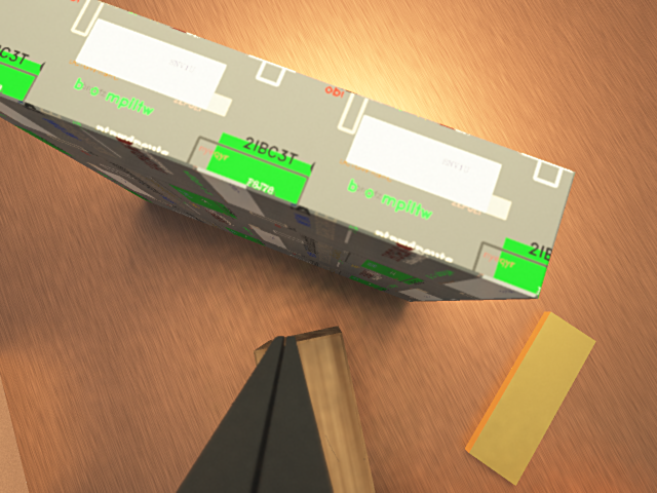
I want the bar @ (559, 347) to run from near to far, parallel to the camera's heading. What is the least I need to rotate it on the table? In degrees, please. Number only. 30
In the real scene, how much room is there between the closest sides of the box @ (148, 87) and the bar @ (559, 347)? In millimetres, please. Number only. 76
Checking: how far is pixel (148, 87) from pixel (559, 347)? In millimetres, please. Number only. 256
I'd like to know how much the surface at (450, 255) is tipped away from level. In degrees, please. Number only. 1
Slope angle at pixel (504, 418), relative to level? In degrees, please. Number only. 0
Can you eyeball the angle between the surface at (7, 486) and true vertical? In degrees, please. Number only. 0
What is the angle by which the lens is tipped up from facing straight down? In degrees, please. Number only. 9
